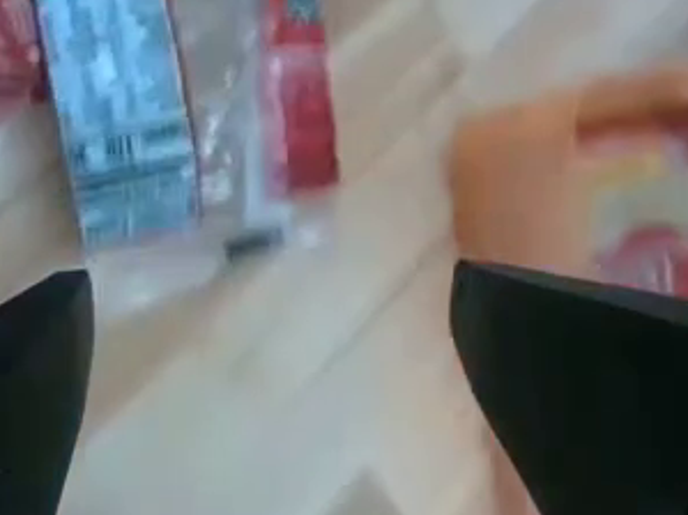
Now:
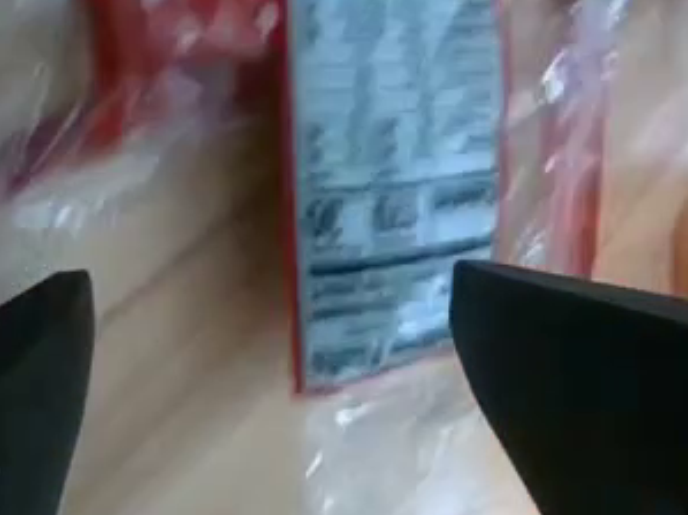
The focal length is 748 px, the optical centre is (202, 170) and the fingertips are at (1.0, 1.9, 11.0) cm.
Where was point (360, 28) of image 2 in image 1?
[82, 53]
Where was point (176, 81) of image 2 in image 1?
out of view
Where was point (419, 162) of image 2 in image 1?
[130, 117]
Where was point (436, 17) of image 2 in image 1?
[131, 39]
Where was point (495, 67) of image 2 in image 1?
[174, 59]
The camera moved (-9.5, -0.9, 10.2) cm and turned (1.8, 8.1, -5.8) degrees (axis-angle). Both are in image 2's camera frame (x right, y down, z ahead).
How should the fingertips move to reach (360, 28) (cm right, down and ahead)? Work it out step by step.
In image 1: (82, 53)
Lens distortion: small
Corrected for the turn = (82, 53) rotated by (-1.8, -8.1, 5.8) degrees = (-17, 56)
Parallax in x = -17 - 360 = -377 px
Pixels from centre = -17 - 202 = -219 px
Depth = (focal length × move right - pixels from centre × move ahead) / parallax = (748 × (-9.5) - (-219) × 10.2) / (-377) = (-7106 - (-2233.8)) / (-377) = -4872.2 / (-377) = 12.9 cm
Right of the camera = (x - centre x) × depth / focal length = (360 - 202) × 12.9 / 748 = 2.7 cm
Down from the camera = (y - centre y) × depth / focal length = (28 - 170) × 12.9 / 748 = -2.4 cm
Offset = (right, down, depth) - fingertips = (2.7, -2.4, 12.9) - (1.0, 1.9, 11.0) = (1.7, -4.3, 1.9) cm
Is that point where the fingertips would close? no
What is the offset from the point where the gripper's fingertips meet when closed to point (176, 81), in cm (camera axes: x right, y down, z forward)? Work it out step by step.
In image 1: out of view, so can't triangulate
Depth by eye ≈ 12.9 cm
Right of the camera = (x - centre x) × depth / focal length = (176 - 202) × 12.9 / 748 = -0.4 cm
Down from the camera = (y - centre y) × depth / focal length = (81 - 170) × 12.9 / 748 = -1.5 cm
Offset = (right, down, depth) - fingertips = (-0.4, -1.5, 12.9) - (1.0, 1.9, 11.0) = (-1.4, -3.4, 1.9) cm
Is that point where the fingertips would close? no
